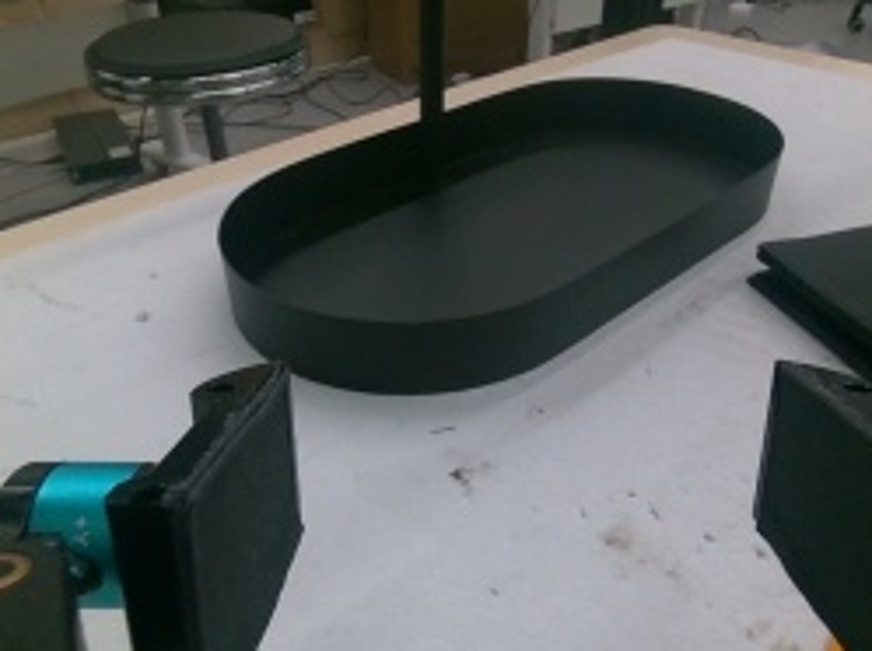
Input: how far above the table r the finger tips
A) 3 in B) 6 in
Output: A
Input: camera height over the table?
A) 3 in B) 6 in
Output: B
